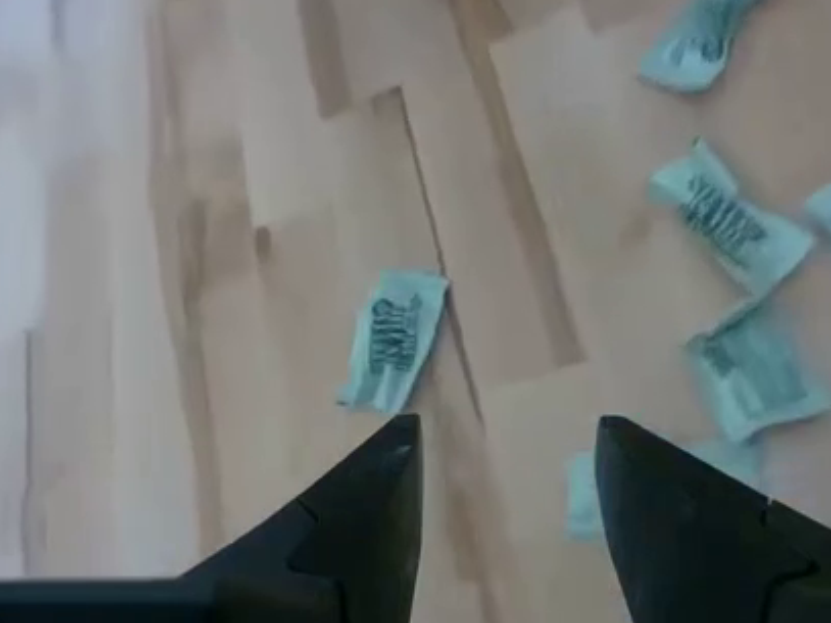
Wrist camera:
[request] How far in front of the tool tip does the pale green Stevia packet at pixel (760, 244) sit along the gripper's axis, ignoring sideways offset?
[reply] roughly 5.0 in
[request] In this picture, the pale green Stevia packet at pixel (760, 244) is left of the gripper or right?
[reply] right
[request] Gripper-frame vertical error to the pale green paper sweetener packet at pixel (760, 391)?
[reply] down 1.4 in
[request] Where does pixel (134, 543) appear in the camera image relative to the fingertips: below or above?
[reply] below
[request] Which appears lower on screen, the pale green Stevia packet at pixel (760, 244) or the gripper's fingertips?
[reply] the gripper's fingertips
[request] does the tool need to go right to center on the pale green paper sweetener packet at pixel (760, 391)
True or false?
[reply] true
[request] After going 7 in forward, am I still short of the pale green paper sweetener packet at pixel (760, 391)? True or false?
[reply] false
